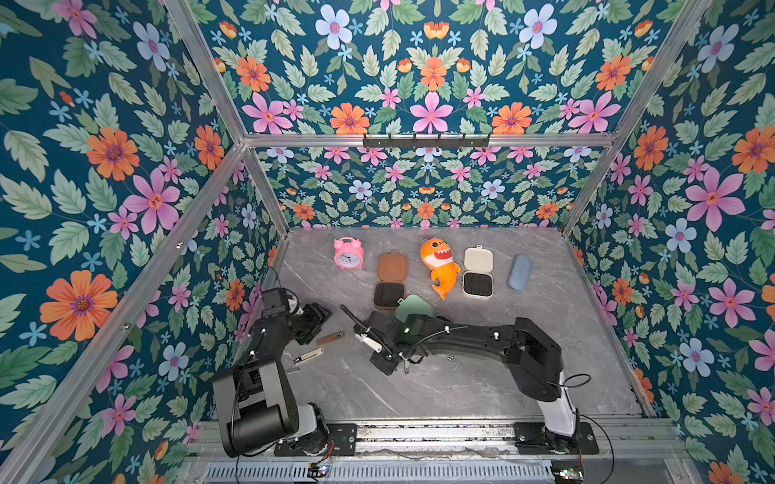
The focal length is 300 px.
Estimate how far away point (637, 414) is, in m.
0.812
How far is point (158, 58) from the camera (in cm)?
66.4
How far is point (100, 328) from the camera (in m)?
0.532
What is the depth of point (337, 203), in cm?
116.5
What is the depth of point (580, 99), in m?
0.865
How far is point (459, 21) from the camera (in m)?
0.716
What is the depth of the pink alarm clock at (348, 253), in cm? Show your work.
Endpoints: (334, 254), (363, 252)
Physical size ≈ 10.3 cm
Size in the image = √((363 − 334)² + (254 − 252)²) = 29 px
Depth = focal length × physical size / size in the image = 300 × 10.3 / 29 = 106.6 cm
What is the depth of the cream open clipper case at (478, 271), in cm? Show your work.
Endpoints: (463, 271), (493, 271)
Physical size ≈ 10.7 cm
Size in the image = 493 − 463 = 30 px
Depth = focal length × physical size / size in the image = 300 × 10.7 / 30 = 107.0 cm
